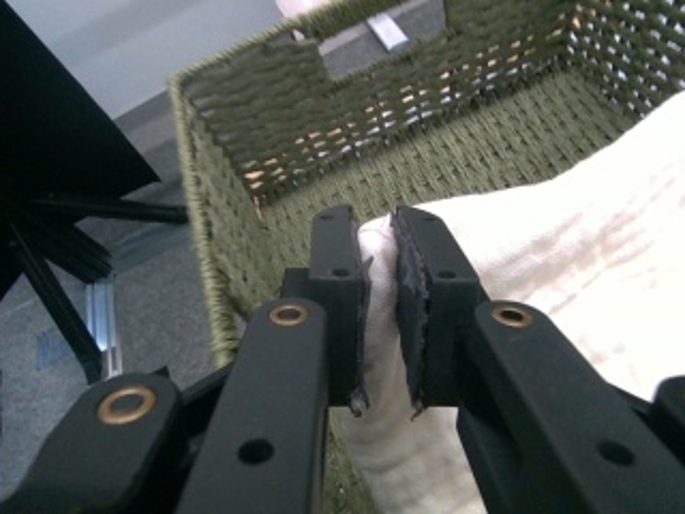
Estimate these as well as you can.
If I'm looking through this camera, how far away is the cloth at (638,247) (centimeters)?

12.8 cm.

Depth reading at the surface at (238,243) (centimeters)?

24.4 cm.

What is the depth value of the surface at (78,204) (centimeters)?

112.0 cm.

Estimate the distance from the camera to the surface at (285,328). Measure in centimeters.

7.5 cm.

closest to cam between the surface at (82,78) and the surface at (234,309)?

The surface at (234,309).

